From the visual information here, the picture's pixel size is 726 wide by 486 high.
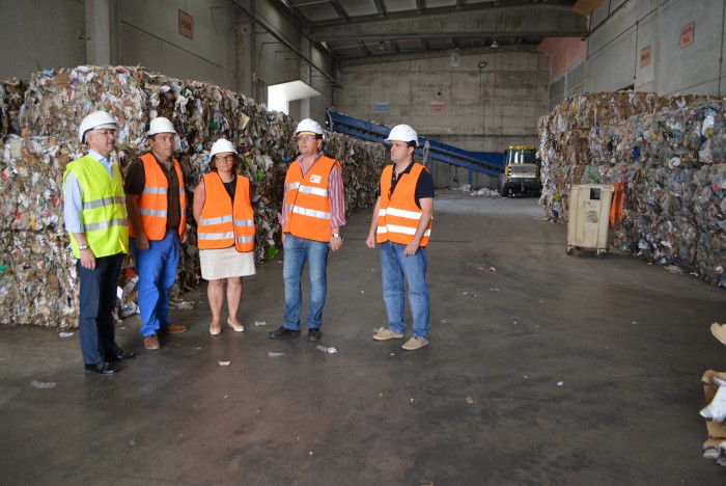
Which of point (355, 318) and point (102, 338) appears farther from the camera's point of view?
point (355, 318)

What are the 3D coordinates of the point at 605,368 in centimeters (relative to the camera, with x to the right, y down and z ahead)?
(179, 93, 392)

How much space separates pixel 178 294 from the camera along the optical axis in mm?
5910

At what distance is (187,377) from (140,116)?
2.99 meters

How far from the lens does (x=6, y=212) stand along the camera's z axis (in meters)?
4.90

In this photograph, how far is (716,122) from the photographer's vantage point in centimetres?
654

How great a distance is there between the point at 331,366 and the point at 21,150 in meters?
3.50

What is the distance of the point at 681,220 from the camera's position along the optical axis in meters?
7.33

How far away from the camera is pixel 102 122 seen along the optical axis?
12.2 feet

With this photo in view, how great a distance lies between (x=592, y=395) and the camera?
3445 mm

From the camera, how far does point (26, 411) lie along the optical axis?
125 inches

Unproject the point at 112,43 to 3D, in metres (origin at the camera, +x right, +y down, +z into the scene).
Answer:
(-5.32, -4.24, 11.23)

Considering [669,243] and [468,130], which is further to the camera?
[468,130]

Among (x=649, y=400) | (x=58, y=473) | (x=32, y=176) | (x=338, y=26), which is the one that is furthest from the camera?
(x=338, y=26)

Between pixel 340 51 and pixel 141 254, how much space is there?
27.5 metres

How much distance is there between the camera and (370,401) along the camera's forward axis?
334 centimetres

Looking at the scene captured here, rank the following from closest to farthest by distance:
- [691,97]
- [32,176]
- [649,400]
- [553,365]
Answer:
[649,400]
[553,365]
[32,176]
[691,97]

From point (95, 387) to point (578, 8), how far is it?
25304mm

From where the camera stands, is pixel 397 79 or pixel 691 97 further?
pixel 397 79

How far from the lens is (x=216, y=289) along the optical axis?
463 centimetres

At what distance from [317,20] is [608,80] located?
41.6 ft

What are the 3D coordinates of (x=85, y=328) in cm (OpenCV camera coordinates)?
(-196, 61, 374)

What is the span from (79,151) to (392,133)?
285 cm
